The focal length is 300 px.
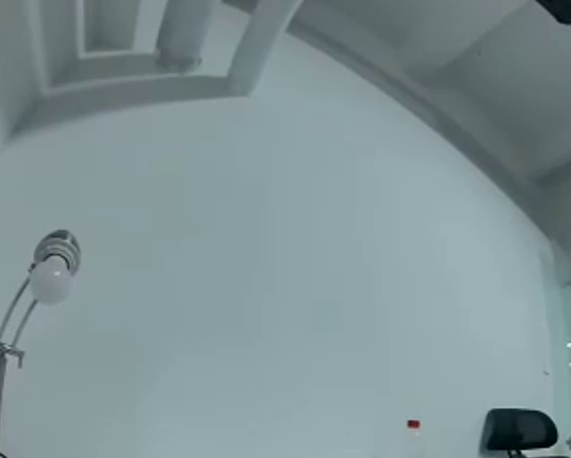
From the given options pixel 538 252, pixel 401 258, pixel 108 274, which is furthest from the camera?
pixel 538 252

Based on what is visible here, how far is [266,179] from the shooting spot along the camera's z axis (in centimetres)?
91.8

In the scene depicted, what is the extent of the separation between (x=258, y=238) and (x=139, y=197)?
0.308 metres

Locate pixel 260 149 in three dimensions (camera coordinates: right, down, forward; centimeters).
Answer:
(-7.7, -23.8, 96.2)

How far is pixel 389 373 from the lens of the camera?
29.78 inches

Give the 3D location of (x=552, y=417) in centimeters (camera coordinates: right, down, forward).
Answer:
(142.0, 94.4, 96.0)

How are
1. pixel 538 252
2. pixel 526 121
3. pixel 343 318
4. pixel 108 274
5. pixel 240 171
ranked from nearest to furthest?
pixel 108 274 < pixel 343 318 < pixel 240 171 < pixel 538 252 < pixel 526 121

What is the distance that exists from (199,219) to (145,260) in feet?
0.538

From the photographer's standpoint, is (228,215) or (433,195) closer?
(228,215)

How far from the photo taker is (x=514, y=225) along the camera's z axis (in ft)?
5.044

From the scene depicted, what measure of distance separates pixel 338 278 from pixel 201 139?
0.551m

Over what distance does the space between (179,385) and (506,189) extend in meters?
2.599

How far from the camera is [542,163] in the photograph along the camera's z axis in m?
2.423

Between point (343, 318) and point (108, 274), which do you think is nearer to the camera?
point (108, 274)

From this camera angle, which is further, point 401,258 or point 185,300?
point 401,258

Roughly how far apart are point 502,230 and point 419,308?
962mm

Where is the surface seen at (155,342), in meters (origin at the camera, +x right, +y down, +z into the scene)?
(-0.287, 0.221, 0.618)

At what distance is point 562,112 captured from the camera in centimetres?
200.4

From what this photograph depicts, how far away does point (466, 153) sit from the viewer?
1.988 meters

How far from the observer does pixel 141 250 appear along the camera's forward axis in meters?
0.703

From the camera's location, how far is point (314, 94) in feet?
3.948

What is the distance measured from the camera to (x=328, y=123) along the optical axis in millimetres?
1148

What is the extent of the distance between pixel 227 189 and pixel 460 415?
1.051 m
